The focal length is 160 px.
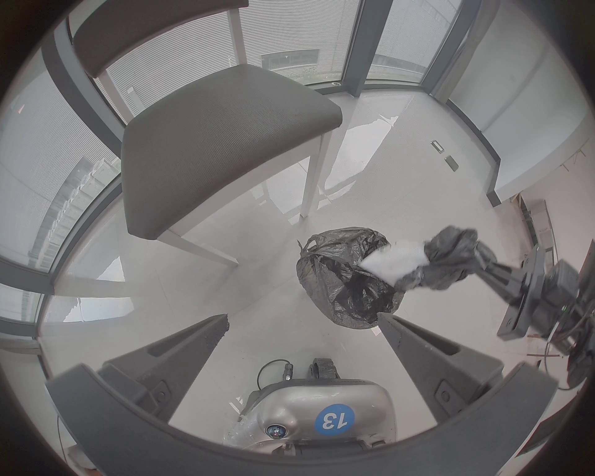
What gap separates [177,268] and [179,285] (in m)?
0.070

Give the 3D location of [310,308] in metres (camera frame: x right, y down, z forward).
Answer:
(0.047, 0.251, 0.552)

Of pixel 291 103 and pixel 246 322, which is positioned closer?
pixel 291 103

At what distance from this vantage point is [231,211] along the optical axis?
62.9 centimetres

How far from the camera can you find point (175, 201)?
0.525ft

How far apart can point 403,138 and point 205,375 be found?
166.7cm

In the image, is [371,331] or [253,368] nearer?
[253,368]

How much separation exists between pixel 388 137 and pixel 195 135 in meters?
1.087

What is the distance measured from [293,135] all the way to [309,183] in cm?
23.1

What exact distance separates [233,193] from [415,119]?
5.242ft

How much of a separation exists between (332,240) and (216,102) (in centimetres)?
35.6

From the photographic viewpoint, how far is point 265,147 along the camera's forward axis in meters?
0.189

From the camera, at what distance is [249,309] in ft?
1.758

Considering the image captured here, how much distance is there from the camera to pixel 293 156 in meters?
0.264

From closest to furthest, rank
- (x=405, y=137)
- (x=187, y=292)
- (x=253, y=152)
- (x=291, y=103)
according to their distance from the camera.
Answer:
(x=253, y=152) → (x=291, y=103) → (x=187, y=292) → (x=405, y=137)

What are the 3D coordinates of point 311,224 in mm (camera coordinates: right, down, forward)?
(57, -59, 636)

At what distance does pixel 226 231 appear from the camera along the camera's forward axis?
60.5 cm

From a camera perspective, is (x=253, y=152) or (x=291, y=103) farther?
(x=291, y=103)

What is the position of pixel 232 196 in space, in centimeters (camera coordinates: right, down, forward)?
(-10.7, -7.1, 25.2)

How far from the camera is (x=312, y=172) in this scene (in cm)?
37.8

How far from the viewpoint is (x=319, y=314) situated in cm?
54.7

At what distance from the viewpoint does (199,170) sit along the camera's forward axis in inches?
6.54

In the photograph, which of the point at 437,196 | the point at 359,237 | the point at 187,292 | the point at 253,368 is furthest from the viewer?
the point at 437,196
